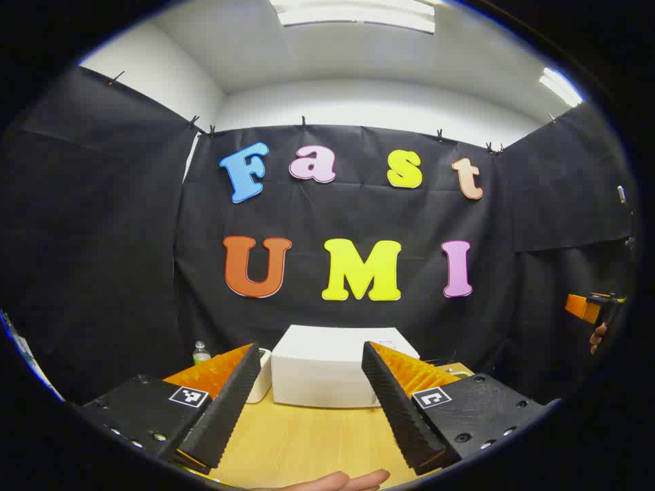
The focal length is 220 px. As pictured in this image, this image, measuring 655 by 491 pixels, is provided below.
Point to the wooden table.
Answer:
[300,443]

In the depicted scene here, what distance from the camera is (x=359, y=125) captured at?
3.396 ft

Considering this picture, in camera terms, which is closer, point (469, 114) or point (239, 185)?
point (239, 185)

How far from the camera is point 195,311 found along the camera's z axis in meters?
0.866

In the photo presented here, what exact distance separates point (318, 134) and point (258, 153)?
333 millimetres

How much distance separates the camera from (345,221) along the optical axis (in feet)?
3.154

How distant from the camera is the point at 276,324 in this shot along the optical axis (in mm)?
873

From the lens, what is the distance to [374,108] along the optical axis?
1482 millimetres

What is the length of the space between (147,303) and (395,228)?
118.8 cm

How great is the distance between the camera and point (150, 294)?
0.703 meters

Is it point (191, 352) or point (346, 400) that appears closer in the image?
point (346, 400)

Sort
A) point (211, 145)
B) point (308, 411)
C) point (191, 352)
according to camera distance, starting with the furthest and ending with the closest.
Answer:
point (211, 145) → point (191, 352) → point (308, 411)

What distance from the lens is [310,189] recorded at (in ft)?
3.201

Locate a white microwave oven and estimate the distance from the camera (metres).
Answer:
(321, 372), 0.476 metres

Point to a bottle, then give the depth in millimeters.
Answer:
(201,352), 520 millimeters

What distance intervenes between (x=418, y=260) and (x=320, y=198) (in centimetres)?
54.8

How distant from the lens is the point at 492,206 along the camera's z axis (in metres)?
0.937

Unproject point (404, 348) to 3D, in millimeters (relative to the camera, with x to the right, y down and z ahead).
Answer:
(231, 344, 554)

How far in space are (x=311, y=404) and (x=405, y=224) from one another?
0.900 meters

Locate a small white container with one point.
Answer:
(260,382)

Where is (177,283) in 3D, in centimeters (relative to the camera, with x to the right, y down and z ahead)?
(-72.1, 20.5, 86.0)
